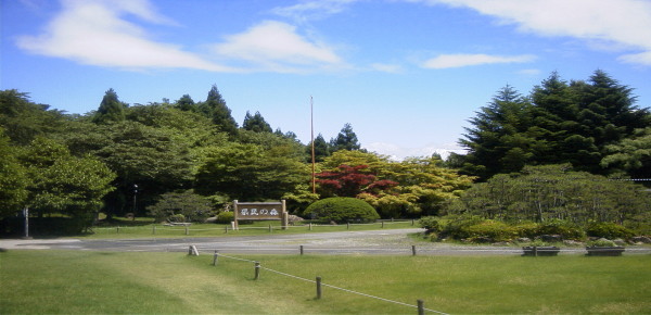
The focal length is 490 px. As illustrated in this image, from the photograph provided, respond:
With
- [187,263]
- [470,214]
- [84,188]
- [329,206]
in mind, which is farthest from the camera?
[329,206]

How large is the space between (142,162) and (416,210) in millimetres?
22570

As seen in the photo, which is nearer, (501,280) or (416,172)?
(501,280)

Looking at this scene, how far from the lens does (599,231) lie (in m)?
21.7

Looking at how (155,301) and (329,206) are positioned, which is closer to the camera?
(155,301)

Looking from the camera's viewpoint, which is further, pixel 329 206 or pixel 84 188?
pixel 329 206

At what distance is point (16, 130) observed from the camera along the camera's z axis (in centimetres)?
3778

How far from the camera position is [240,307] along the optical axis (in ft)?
42.3

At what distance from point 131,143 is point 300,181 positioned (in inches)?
575

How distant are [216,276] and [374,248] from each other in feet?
28.6

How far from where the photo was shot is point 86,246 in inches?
1037

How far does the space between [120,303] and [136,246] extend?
584 inches

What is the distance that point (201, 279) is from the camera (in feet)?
54.2

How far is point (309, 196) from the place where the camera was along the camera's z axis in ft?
142

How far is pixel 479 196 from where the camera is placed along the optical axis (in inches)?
1068

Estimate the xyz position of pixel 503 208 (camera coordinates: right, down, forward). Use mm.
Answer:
(9700, 2742, 26688)

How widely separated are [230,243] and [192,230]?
26.3 feet

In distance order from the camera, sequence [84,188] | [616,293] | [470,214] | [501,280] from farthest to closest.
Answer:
[84,188] > [470,214] > [501,280] > [616,293]

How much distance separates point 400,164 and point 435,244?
67.7ft

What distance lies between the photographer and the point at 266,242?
27531 mm

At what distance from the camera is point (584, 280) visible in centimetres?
1309

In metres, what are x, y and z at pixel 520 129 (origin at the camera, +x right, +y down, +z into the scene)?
(18.86, -2.68, 47.56)

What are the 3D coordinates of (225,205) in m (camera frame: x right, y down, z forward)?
(-8.83, 4.25, 43.19)
